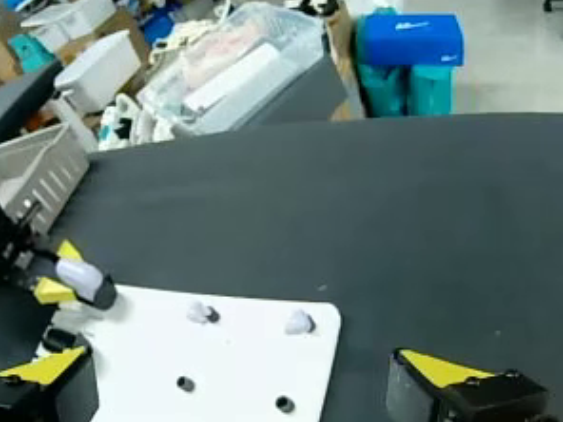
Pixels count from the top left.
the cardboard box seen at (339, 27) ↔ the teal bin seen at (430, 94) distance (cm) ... 37.2
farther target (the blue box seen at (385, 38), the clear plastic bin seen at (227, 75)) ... blue box
